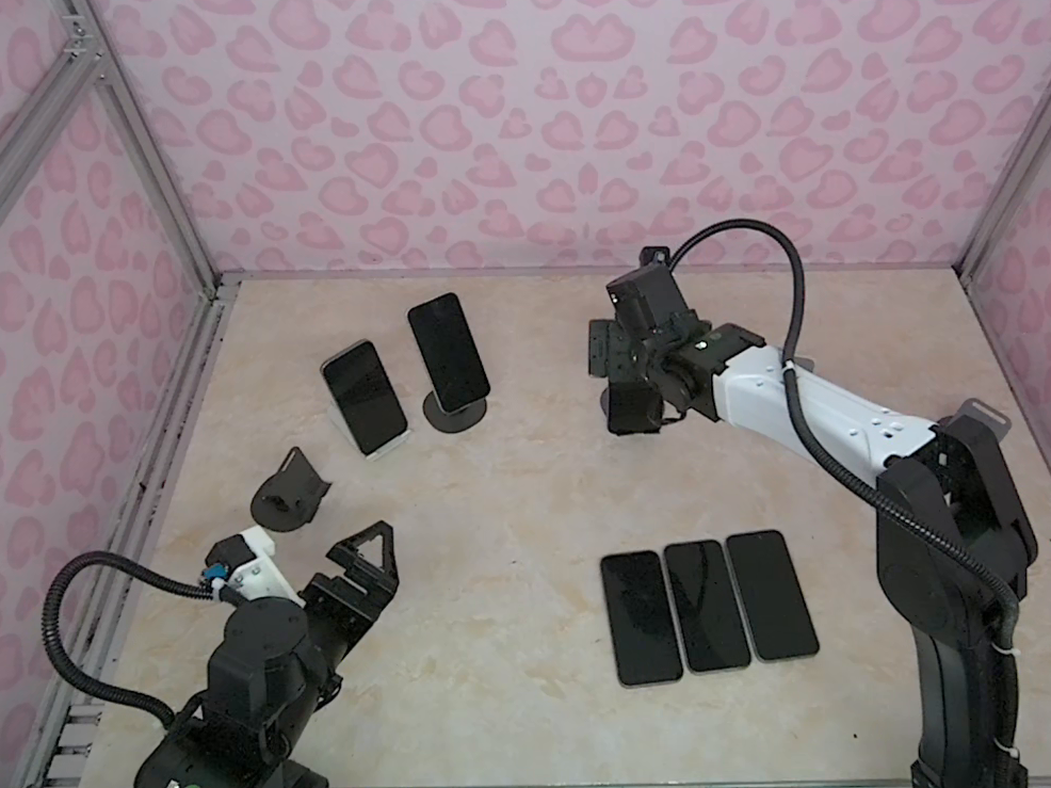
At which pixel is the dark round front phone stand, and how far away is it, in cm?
(289, 500), 92.2 cm
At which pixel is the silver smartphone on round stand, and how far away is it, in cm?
(450, 355), 98.7 cm
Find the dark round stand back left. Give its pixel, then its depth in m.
(450, 420), 1.050 m
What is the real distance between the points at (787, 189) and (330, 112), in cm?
64.8
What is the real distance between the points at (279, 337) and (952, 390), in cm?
94.8
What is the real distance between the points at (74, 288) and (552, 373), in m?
0.602
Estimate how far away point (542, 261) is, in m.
1.249
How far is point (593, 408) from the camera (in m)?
1.071
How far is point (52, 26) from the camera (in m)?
0.894
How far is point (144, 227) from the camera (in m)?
1.097
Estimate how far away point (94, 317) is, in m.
0.986
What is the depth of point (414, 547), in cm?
95.2
